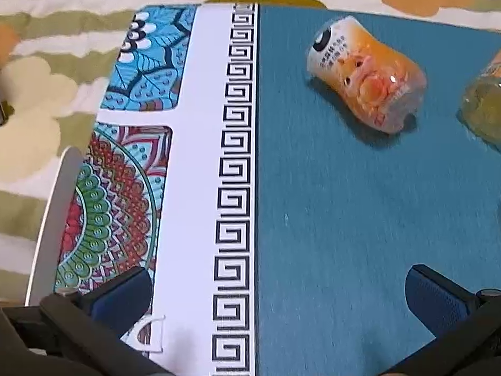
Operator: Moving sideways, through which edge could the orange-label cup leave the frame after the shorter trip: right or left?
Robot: right
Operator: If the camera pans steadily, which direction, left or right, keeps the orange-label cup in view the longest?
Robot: right
